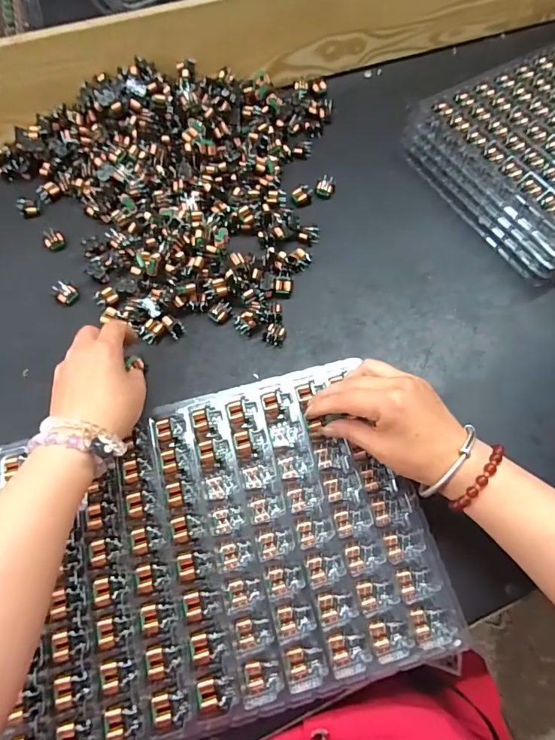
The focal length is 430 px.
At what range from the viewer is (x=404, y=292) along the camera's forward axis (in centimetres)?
46.6

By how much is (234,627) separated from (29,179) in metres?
0.540

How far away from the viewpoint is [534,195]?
44.6cm

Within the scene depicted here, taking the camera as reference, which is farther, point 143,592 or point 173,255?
point 173,255

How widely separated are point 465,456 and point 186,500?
21.6cm

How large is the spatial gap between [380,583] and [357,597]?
20 mm

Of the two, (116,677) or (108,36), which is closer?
(116,677)

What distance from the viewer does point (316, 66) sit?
1.926ft

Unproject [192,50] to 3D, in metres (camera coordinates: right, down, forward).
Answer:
(-0.102, -0.381, 0.512)

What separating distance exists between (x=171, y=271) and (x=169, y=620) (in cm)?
31.0

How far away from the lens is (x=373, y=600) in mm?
329

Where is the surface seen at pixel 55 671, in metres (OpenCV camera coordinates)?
(-0.157, 0.213, 0.303)

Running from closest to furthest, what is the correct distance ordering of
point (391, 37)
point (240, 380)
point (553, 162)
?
point (240, 380) < point (553, 162) < point (391, 37)

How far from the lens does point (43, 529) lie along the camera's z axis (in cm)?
26.2

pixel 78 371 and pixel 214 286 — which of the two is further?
pixel 214 286

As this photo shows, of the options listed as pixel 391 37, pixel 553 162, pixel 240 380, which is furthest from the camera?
pixel 391 37

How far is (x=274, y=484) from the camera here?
1.203ft

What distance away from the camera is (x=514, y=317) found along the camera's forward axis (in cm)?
45.3

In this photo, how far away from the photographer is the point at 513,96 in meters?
0.514

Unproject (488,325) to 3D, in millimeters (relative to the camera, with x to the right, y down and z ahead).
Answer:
(220, -47, 448)

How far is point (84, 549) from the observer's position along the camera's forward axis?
33.5 cm

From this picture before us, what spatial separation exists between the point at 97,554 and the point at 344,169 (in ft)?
1.683

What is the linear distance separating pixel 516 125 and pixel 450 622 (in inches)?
20.42
